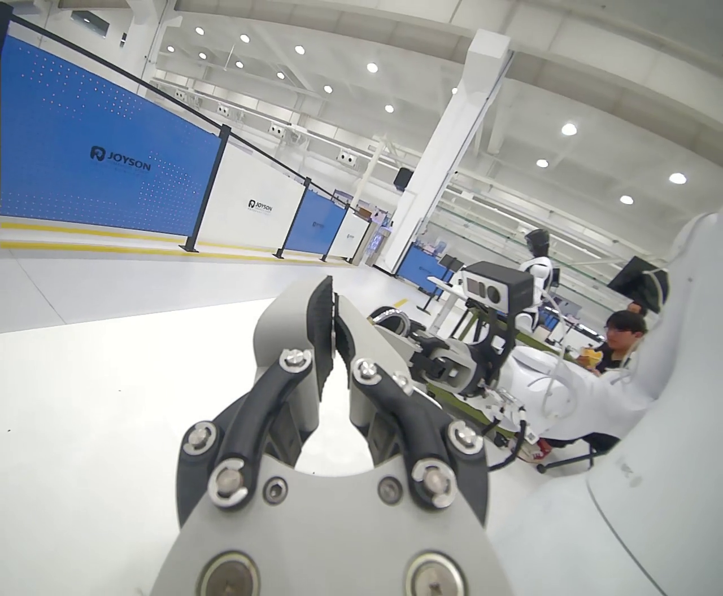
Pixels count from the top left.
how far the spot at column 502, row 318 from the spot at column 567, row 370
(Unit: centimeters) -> 21.5 centimeters
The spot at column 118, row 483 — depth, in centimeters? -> 23.8 centimeters
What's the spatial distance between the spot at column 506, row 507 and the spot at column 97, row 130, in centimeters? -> 333.0 centimeters
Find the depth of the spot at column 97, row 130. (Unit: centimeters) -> 155.8 centimeters
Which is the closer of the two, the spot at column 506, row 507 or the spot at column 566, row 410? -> the spot at column 566, row 410
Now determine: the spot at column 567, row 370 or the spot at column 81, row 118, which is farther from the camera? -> the spot at column 81, row 118
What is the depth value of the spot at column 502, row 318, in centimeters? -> 33.0 centimeters
